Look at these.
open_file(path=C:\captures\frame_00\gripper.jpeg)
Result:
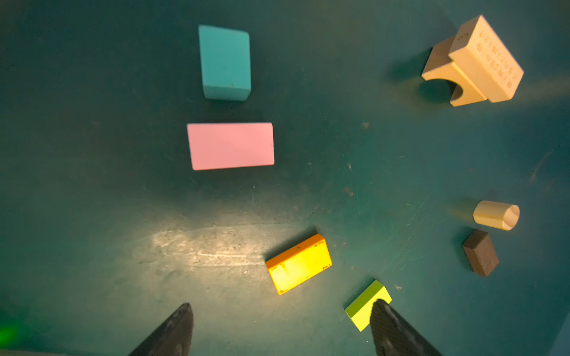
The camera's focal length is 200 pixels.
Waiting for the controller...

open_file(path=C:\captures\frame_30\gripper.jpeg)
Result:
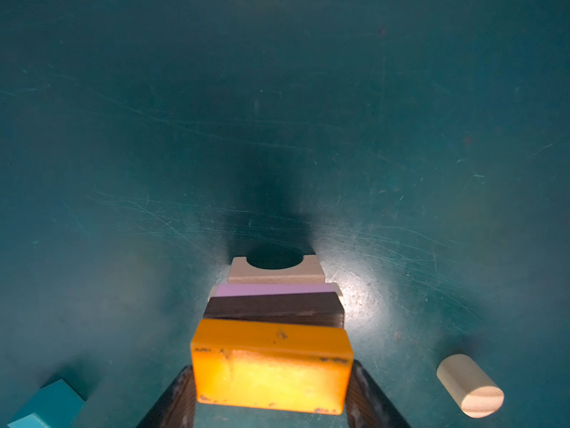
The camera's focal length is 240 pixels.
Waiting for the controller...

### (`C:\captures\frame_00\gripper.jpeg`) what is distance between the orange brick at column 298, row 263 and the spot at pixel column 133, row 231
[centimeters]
13.3 centimetres.

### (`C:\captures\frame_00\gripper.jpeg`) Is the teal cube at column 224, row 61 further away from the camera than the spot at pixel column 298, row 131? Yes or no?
No.

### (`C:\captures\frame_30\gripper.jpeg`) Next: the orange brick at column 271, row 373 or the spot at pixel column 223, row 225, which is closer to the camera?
The orange brick at column 271, row 373.

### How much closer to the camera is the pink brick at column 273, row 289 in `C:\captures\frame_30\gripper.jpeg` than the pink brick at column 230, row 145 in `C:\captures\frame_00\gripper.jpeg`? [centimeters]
3.0 centimetres.

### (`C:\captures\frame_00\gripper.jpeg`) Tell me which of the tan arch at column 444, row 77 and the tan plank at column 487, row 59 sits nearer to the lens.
The tan plank.

